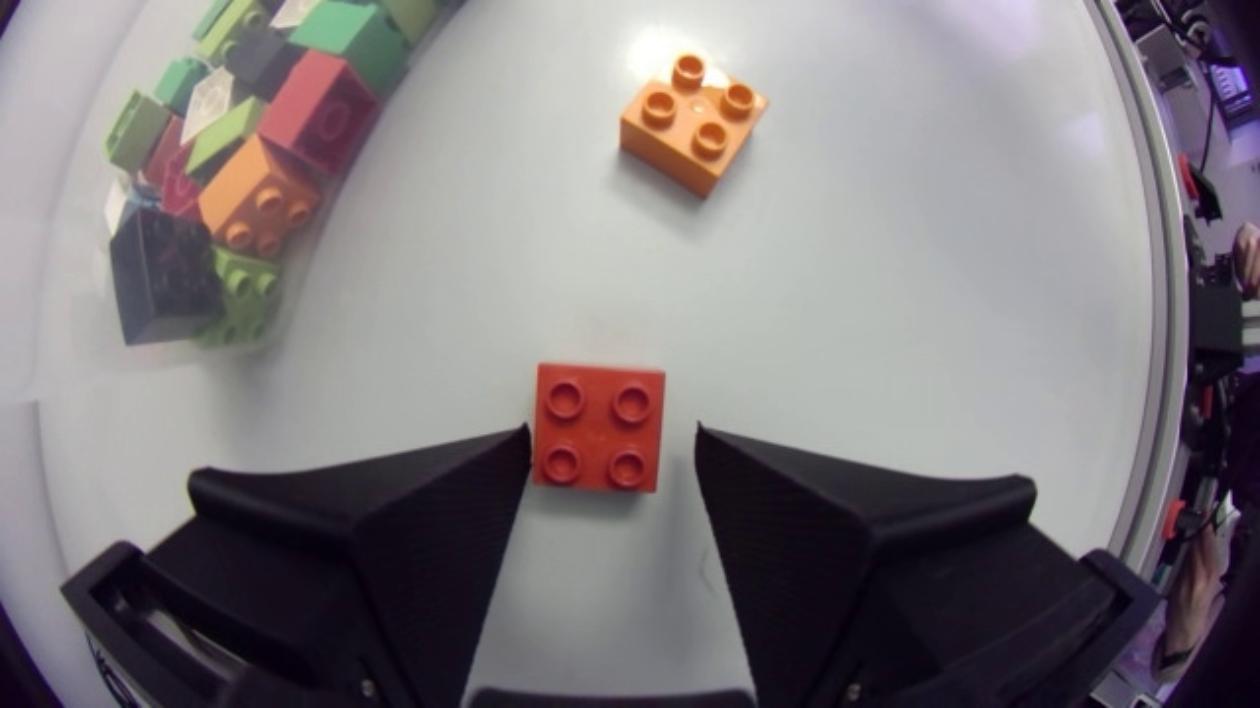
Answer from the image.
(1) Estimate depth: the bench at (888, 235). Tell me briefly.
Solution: Approximately 129 mm.
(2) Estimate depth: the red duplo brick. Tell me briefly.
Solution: Approximately 108 mm.
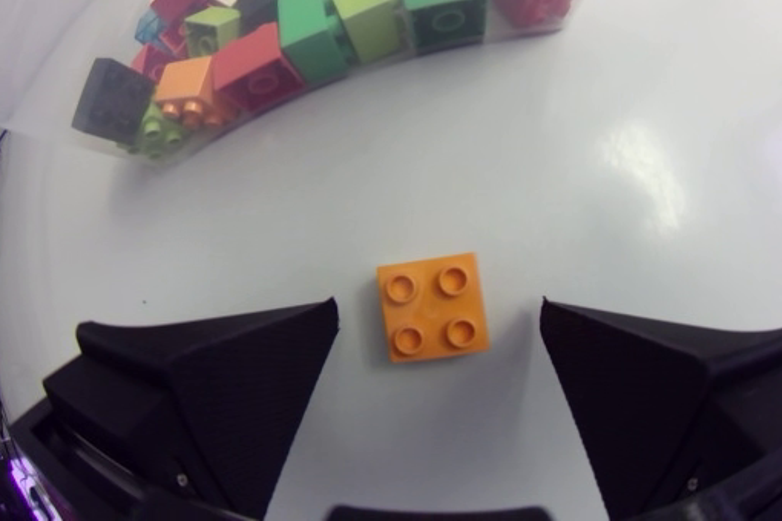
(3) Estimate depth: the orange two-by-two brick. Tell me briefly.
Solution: Approximately 104 mm.
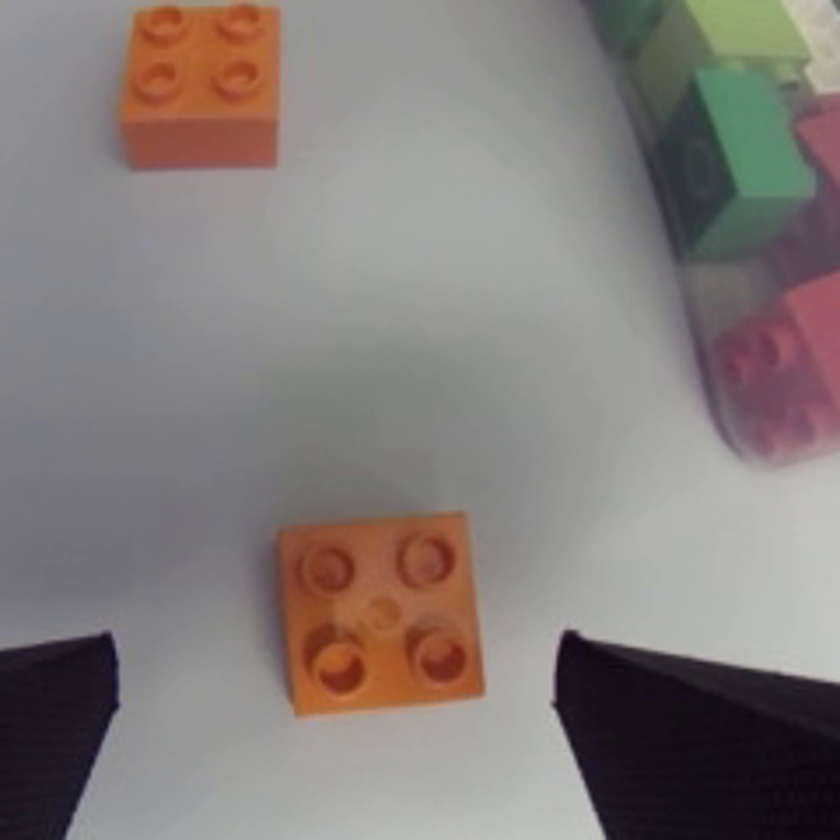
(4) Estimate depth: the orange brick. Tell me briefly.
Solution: Approximately 126 mm.
